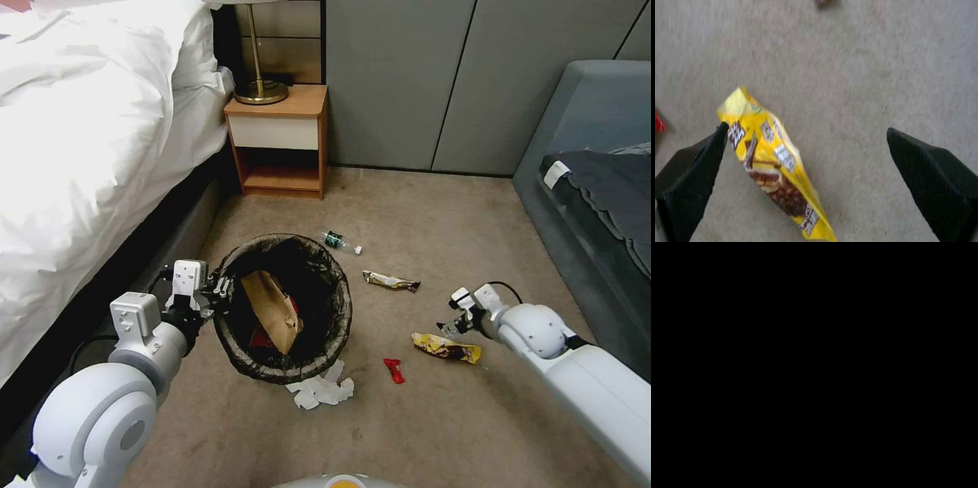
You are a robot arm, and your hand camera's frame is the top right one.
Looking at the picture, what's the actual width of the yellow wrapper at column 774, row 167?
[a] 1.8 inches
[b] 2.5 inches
[b]

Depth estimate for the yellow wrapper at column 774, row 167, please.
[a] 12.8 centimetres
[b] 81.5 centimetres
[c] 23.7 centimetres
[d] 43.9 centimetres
[c]

